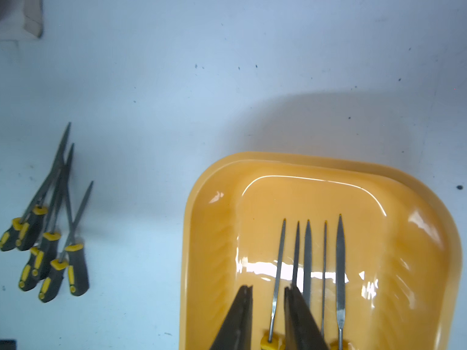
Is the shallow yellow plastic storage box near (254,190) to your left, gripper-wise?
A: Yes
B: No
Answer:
A
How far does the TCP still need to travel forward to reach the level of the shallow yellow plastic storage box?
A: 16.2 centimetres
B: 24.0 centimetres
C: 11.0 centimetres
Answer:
C
